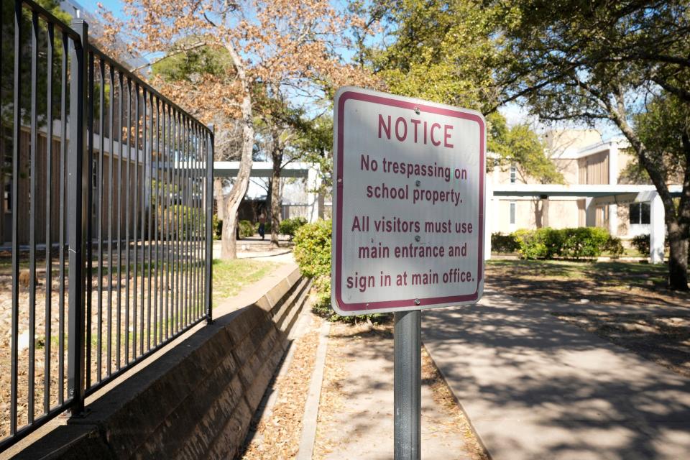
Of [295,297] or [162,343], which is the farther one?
[295,297]

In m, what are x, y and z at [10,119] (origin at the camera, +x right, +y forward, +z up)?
(-5.47, 10.07, 1.80)

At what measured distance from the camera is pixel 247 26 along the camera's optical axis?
1608 cm

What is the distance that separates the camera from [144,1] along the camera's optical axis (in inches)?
632

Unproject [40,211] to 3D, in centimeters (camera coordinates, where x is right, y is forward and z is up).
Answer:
(-134, 272, 8)

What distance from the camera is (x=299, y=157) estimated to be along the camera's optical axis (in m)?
28.5

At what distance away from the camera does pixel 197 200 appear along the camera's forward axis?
17.2 feet

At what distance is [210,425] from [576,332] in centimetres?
676

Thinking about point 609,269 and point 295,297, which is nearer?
point 295,297

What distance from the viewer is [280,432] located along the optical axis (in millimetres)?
5074

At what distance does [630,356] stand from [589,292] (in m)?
7.75

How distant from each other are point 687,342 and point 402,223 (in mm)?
8164

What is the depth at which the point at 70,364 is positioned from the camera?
9.27ft

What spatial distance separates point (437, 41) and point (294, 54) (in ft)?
26.0

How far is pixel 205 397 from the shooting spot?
399 centimetres

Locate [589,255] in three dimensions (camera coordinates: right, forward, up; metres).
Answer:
(11.31, 28.47, -1.18)

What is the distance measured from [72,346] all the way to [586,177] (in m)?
56.7

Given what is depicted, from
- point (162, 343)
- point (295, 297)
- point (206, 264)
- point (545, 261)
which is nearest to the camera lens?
point (162, 343)

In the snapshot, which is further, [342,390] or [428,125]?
[342,390]

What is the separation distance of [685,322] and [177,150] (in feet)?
30.0

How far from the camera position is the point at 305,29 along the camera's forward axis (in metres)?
17.5

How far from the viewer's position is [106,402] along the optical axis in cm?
296

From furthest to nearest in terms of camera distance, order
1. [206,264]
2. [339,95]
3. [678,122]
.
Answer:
[678,122] > [206,264] > [339,95]
